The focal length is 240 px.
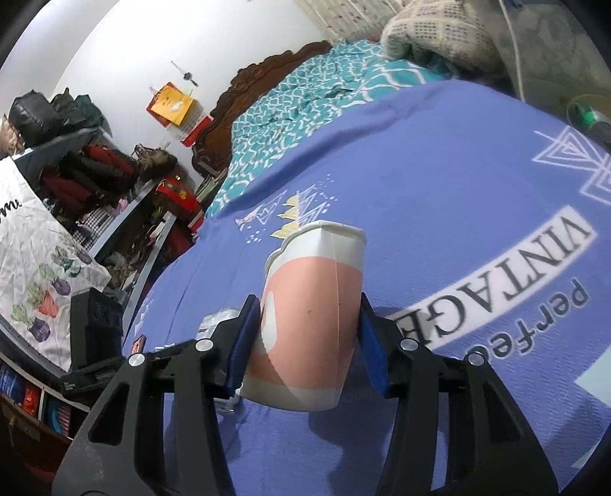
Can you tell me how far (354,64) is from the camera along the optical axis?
111.2 centimetres

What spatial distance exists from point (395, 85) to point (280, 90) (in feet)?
5.112

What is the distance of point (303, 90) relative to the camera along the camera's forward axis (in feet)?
4.956

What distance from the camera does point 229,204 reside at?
0.577 metres

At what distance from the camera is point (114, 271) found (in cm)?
116.0

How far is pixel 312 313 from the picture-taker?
93 mm

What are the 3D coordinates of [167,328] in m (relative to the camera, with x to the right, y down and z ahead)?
(-0.272, 0.161, 0.388)

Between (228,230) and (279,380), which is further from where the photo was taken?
(228,230)

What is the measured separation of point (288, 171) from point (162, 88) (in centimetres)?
217.0

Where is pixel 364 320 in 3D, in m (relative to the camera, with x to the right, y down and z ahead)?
(0.025, 0.032, 0.096)

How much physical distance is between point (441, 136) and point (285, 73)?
6.813 feet

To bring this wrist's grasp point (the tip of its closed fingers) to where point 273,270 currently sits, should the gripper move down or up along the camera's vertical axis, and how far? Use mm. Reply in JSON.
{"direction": "up", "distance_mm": 25}

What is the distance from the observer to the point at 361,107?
0.405 meters

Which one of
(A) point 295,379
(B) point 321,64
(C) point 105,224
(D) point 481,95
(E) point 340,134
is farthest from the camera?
(B) point 321,64

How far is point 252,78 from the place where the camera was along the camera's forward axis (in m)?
1.710

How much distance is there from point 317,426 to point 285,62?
2.379 metres

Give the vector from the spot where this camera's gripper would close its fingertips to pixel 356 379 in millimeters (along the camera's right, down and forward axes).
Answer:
(32, 51, 6)

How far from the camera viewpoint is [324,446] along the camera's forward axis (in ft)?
0.370

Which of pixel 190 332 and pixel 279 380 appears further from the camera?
pixel 190 332

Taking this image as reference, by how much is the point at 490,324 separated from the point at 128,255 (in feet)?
6.024

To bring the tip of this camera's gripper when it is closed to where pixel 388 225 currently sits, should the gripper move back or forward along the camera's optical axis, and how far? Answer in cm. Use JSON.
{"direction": "forward", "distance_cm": 8.1}

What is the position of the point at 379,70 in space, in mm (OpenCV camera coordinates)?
(228, -550, 558)

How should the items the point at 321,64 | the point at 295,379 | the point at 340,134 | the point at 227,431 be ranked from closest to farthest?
the point at 295,379 < the point at 227,431 < the point at 340,134 < the point at 321,64

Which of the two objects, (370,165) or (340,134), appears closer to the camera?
(370,165)

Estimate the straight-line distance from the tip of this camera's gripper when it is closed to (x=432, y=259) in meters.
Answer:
0.100

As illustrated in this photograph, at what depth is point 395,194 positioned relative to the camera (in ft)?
0.758
